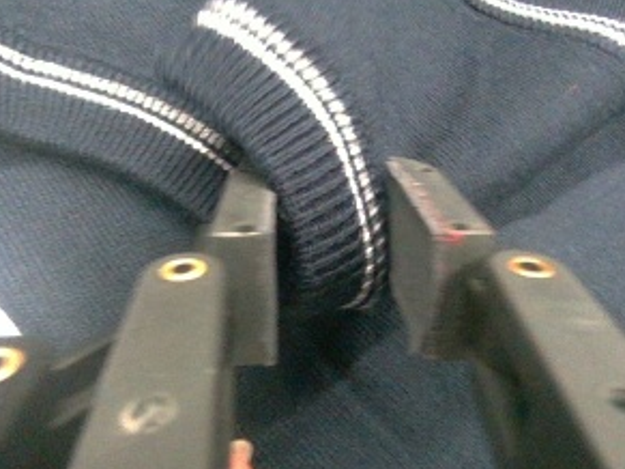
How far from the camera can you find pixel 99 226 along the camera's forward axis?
10.2cm

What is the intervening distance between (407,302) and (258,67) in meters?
0.060

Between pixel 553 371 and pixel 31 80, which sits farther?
pixel 31 80

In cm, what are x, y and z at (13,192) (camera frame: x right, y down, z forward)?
(-6.7, -0.9, 10.2)

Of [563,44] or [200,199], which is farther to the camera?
[563,44]

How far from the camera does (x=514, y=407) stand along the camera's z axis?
0.065 meters

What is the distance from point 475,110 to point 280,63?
0.225 feet

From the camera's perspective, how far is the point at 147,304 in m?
0.067

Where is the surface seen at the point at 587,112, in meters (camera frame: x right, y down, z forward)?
(0.083, -0.037, 0.141)

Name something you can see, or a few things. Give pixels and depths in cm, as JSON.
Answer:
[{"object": "ribbed sleeve cuff", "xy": [325, 132], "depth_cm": 10.2}]

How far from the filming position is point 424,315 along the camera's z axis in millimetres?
85

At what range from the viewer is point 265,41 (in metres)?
0.103

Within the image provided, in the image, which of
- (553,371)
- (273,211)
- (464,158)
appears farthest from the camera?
(464,158)

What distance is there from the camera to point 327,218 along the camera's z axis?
0.331 feet

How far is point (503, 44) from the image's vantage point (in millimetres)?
155

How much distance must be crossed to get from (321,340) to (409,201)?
43mm

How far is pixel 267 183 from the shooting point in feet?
0.329

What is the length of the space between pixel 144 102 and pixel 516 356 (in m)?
0.092
